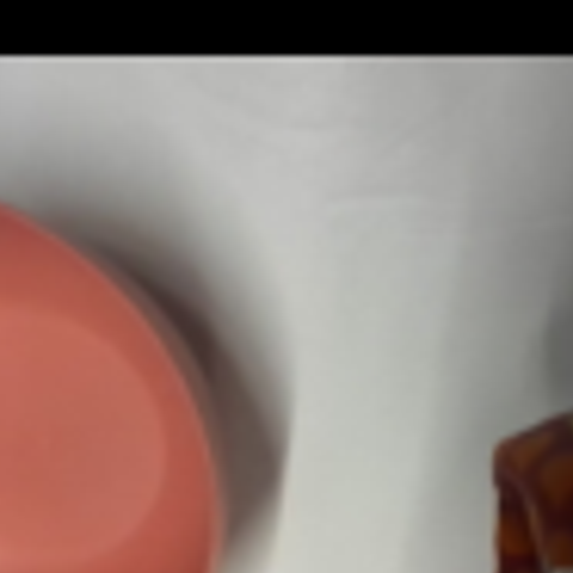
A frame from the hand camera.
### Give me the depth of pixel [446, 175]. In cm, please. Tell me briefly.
Maybe 24.6 centimeters.

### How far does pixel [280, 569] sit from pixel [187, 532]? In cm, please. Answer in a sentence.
It comes to 3.7 centimeters.

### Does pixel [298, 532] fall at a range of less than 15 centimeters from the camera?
No

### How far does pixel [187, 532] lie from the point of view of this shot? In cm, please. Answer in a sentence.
The camera is 25.3 centimeters from pixel [187, 532].

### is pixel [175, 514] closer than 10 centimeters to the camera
No

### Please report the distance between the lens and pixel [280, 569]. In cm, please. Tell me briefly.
Close to 26.2 centimeters.

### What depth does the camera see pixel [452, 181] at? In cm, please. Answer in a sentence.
That's 24.6 centimeters.

